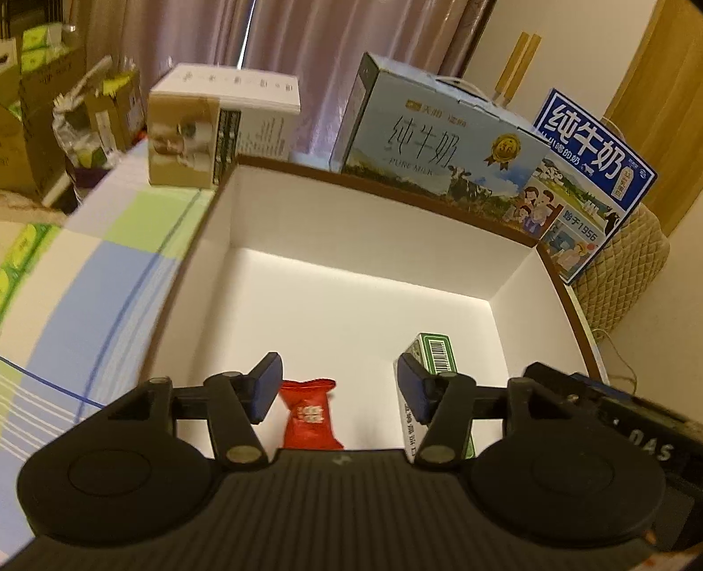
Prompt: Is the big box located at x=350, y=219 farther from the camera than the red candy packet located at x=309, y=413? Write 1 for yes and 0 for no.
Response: 1

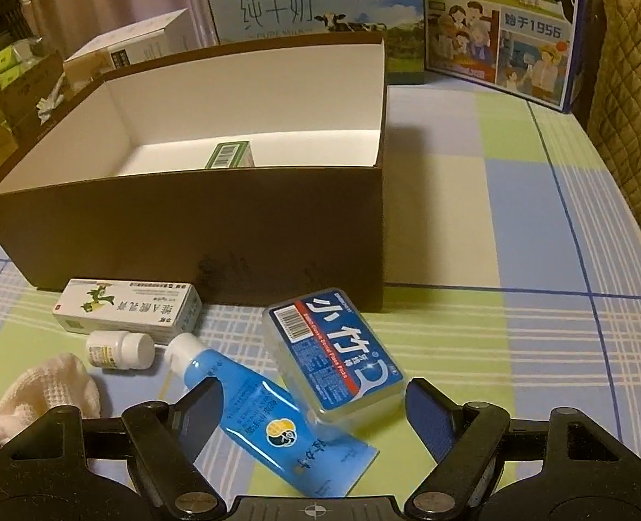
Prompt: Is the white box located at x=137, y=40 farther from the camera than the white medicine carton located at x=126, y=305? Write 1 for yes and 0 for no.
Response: 1

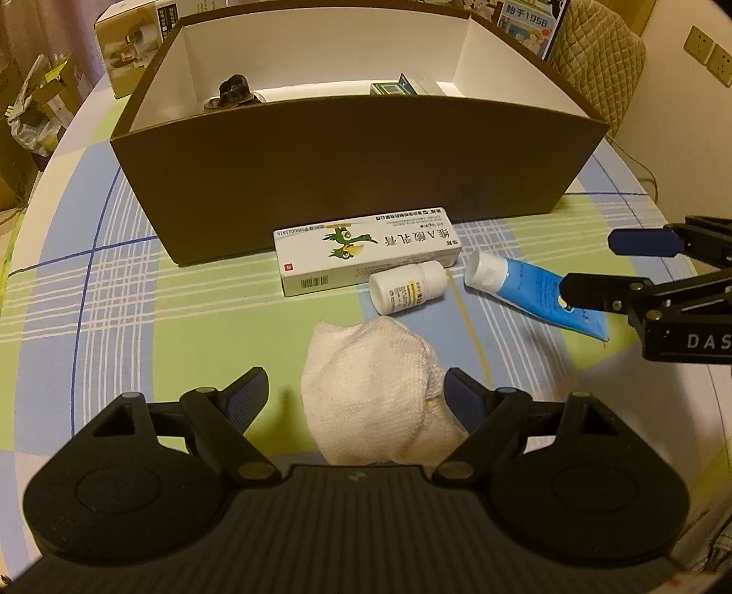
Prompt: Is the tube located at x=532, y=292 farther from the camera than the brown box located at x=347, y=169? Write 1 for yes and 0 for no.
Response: 1

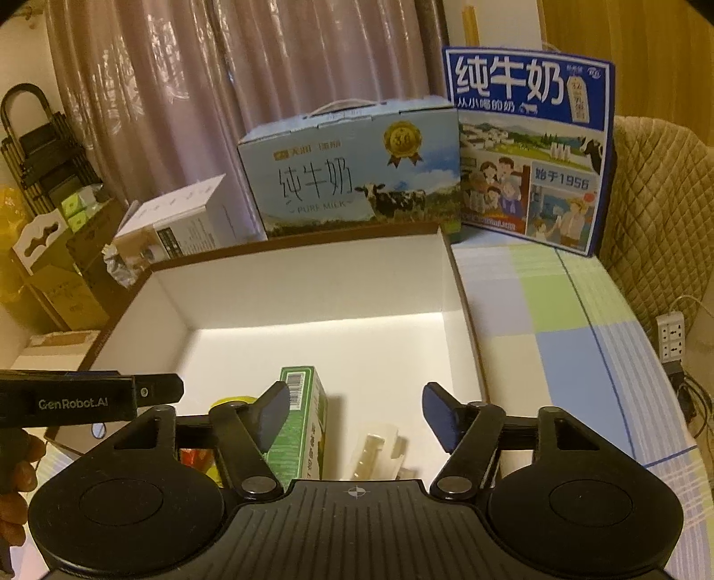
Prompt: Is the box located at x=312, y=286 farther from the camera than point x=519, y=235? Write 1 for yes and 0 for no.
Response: 0

